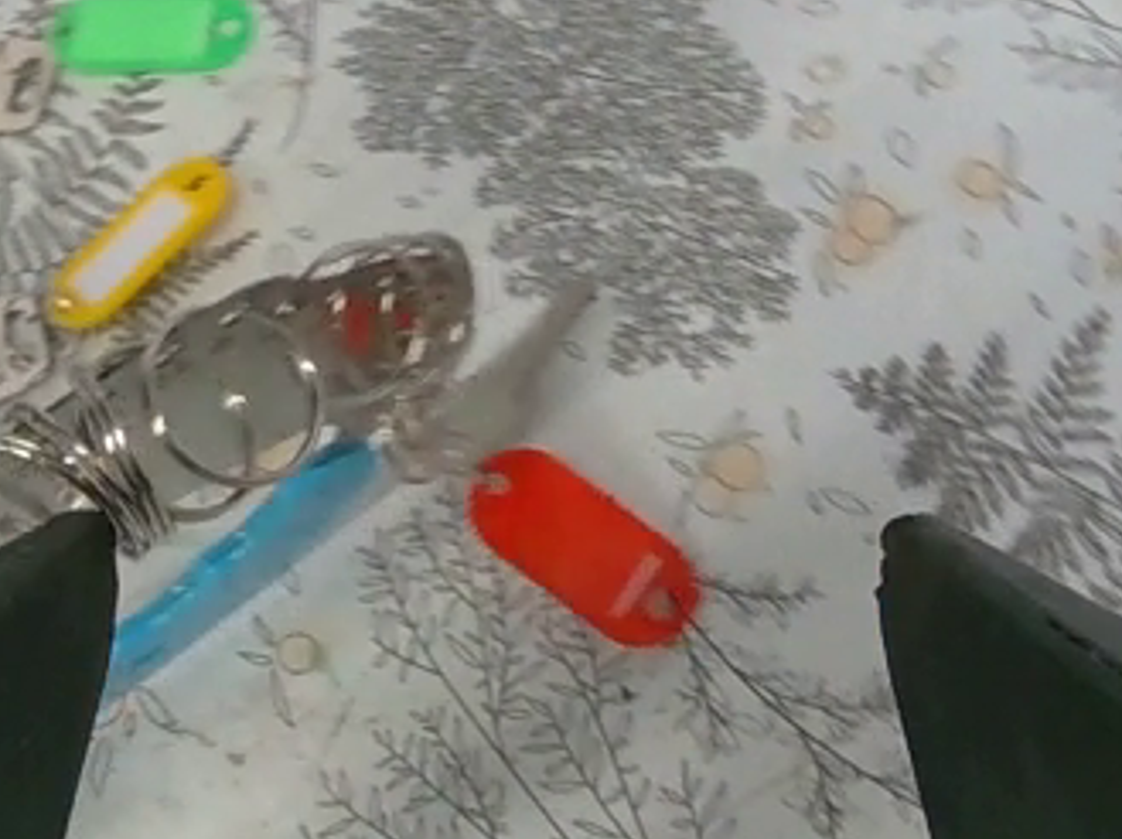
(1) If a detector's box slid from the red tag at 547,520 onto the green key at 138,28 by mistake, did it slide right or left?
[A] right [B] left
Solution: B
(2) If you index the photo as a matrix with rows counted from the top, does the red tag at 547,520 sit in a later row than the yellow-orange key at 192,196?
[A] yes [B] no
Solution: A
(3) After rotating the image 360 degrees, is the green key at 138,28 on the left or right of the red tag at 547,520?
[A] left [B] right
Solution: A
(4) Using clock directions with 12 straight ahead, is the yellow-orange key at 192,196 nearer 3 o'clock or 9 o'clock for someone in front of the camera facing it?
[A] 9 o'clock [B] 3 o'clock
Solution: B
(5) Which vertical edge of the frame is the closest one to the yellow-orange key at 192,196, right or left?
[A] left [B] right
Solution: A
